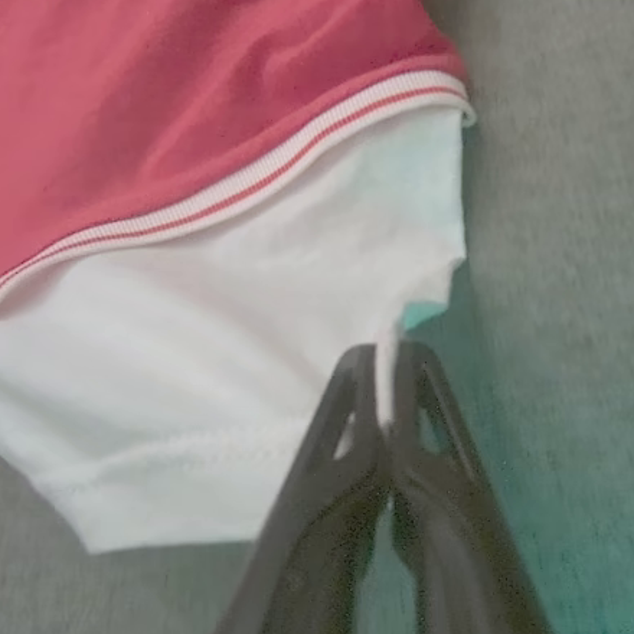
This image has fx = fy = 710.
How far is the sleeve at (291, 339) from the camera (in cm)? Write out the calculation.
Physical span ≈ 10.6 cm
Endpoints: (11, 465), (460, 264)
Apparent span = √((460 − 11)² + (465 − 264)²) = 492 px
Depth = focal length × physical span / apparent span = 710 × 10.6 / 492 = 15.3 cm
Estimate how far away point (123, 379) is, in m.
0.150
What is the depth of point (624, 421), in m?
0.128
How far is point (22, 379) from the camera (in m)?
0.158
